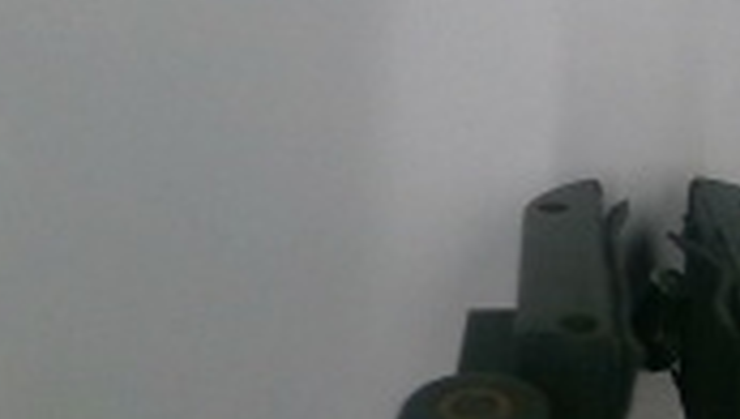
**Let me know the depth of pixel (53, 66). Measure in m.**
I'd say 0.119 m.

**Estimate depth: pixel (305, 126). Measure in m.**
Roughly 0.113 m.

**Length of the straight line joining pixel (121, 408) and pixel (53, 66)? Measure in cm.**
4.2 cm

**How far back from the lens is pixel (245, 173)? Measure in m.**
0.115 m, roughly.

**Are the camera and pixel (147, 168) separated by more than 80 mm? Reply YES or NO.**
YES

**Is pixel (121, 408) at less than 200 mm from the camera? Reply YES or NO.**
YES

